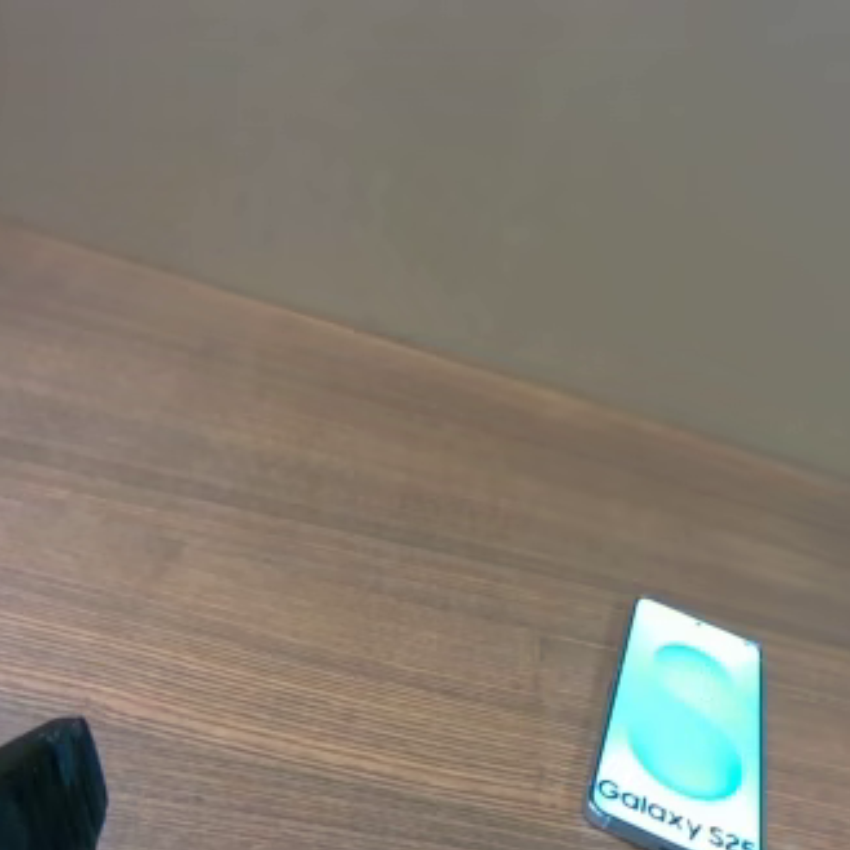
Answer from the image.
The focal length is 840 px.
Counting only the direction the gripper points, the phone at (678,789) is ahead of the jaw tips by 17 centimetres.
For the fingers to point right at the phone at (678,789), the wrist-cam view says move down.
To line the gripper up with the phone at (678,789), it needs to move 6 centimetres to the right.
